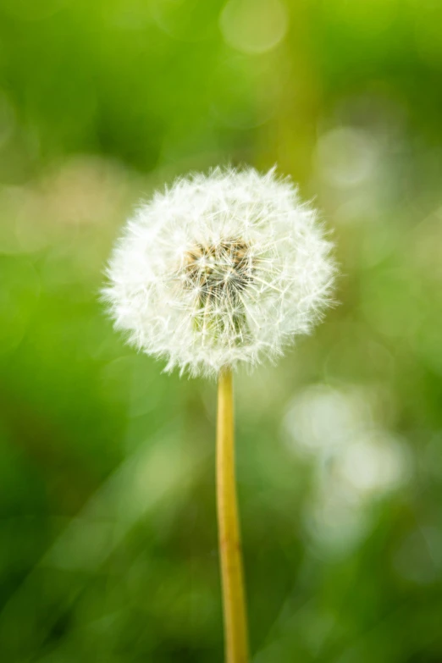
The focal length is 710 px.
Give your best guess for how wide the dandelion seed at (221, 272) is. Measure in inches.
About 1.7 in.

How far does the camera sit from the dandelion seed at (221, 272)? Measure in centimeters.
Somewhere near 13.2 cm.

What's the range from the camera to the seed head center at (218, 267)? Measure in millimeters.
Depth: 133 mm.

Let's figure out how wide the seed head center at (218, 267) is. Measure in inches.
I'd estimate 0.5 in.

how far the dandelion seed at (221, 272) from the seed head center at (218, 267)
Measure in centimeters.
Just about 0.1 cm.

